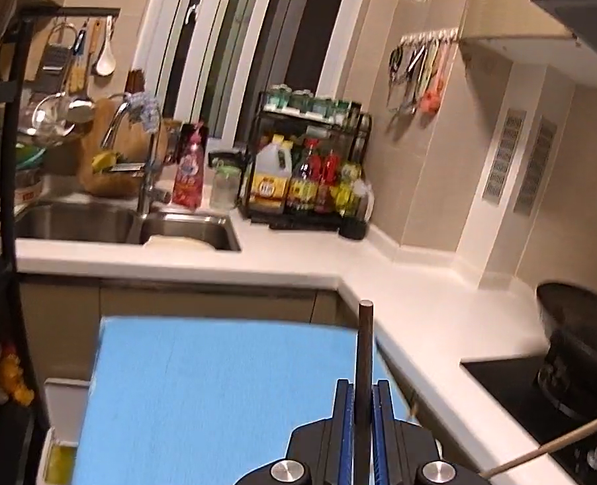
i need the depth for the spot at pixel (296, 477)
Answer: It's about 71mm away.
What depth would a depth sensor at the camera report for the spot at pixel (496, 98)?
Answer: About 1057mm from the camera.
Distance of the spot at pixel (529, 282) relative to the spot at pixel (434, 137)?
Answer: Around 525mm.
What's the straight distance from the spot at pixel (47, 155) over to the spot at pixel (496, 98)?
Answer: About 1416mm, straight-line.
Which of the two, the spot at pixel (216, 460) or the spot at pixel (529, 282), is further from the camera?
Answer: That's the spot at pixel (529, 282).
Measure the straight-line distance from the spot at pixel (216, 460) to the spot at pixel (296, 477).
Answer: Estimated: 462mm.
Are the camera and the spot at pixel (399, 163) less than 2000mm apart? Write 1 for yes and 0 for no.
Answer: 1
